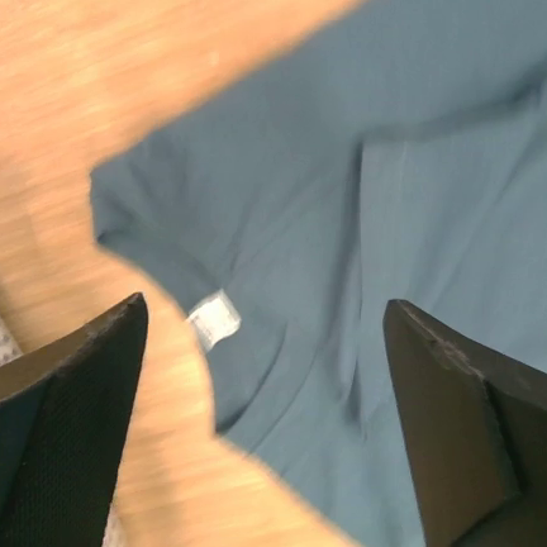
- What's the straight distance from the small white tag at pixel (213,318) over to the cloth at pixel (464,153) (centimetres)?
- About 18.9 centimetres apart.
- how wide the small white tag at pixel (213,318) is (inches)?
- Looks like 1.2 inches.
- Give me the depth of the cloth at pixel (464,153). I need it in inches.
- The camera is 11.7 inches from the cloth at pixel (464,153).
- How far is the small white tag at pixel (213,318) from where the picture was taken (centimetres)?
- Looks like 33.1 centimetres.
